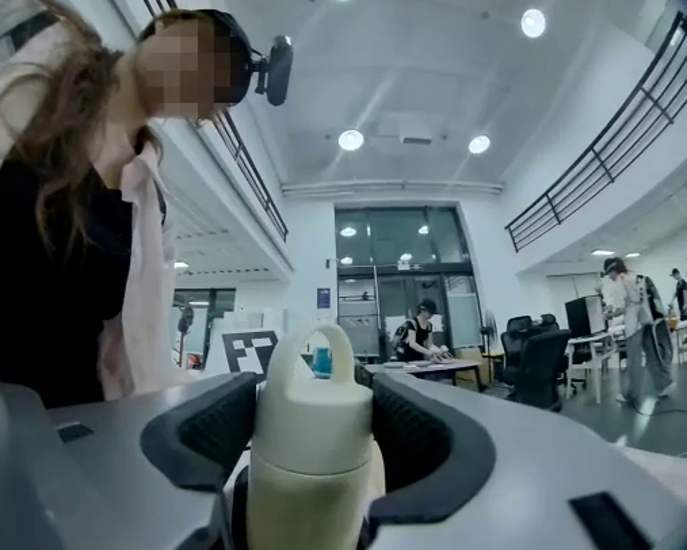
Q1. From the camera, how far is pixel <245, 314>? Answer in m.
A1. 3.96

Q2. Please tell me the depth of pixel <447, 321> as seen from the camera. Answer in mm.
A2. 4564

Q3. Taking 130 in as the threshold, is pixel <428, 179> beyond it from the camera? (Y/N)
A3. Y

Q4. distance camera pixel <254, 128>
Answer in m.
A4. 3.20

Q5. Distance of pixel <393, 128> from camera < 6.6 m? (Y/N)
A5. Y

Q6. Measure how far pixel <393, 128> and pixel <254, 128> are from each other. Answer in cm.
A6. 294

